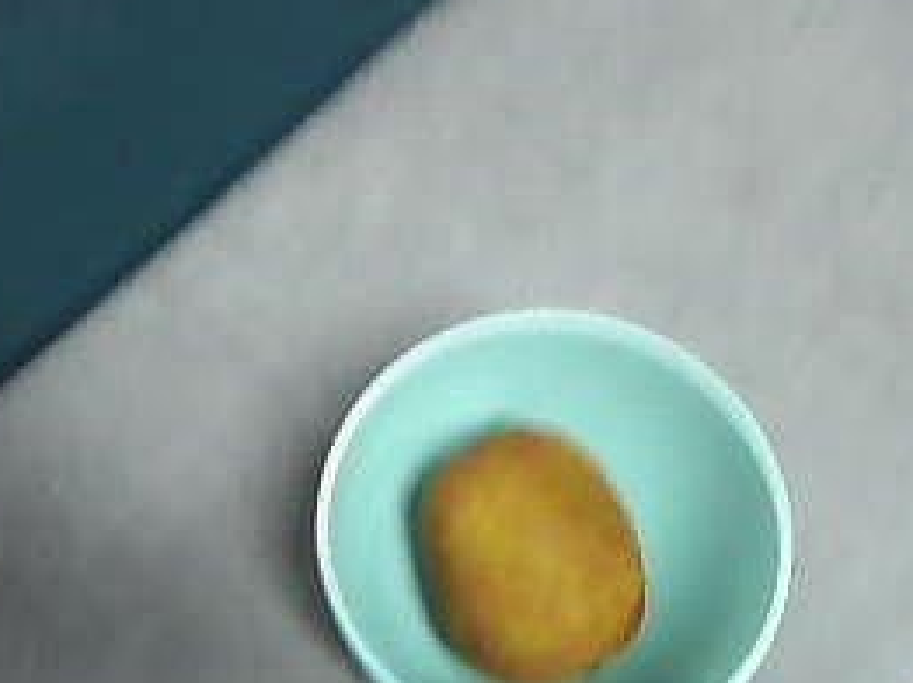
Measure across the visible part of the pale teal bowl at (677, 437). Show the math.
Actual size ≈ 12.0 cm
Edges: (318, 538), (789, 538)
Apparent size = 789 - 318 = 471 px
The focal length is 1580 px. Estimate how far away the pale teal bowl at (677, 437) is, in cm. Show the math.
Depth = focal length · actual size / apparent size = 1580 · 12.0 / 471 = 40.3 cm
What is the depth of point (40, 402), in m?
0.459
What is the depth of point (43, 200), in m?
0.478
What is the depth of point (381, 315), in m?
0.479
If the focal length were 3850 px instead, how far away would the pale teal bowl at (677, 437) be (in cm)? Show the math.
Depth = focal length · actual size / apparent size = 3850 · 12.0 / 471 = 98.1 cm
